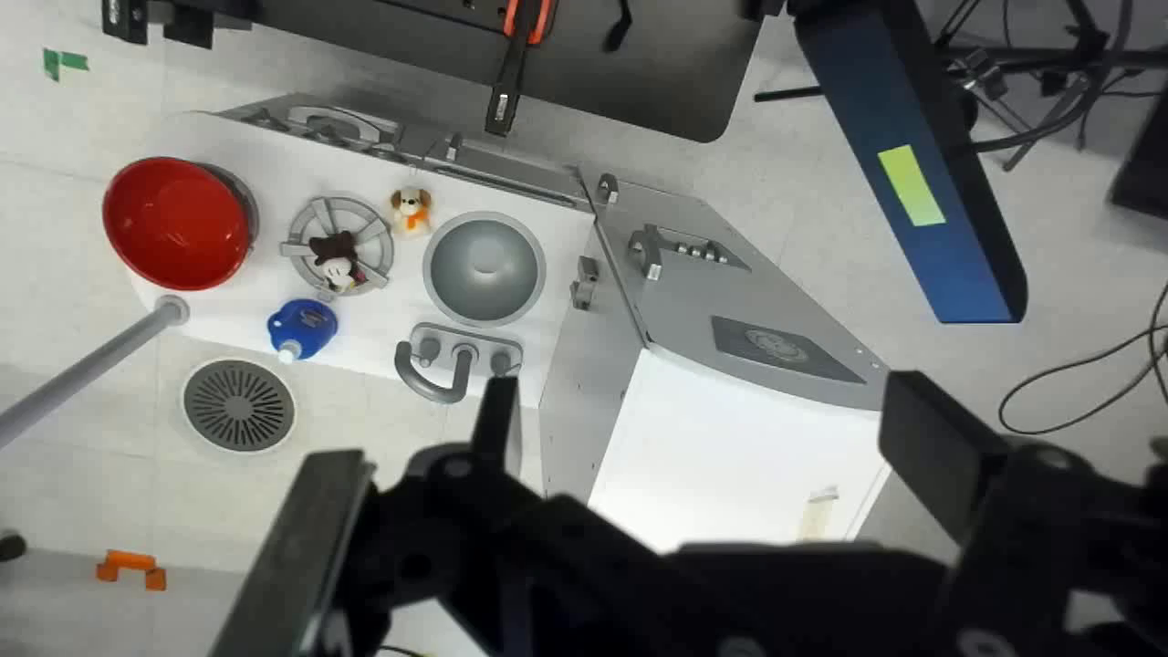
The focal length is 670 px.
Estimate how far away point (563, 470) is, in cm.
71.1
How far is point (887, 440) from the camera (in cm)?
16.1
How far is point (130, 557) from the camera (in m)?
1.598
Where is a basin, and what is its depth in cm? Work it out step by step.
Position in the image: (484, 268)
Endpoints: (424, 268), (541, 268)
Size in the image = 541 − 424 = 117 px
Real size ≈ 15.4 cm
Depth = focal length × real size / size in the image = 670 × 15.4 / 117 = 88.2 cm
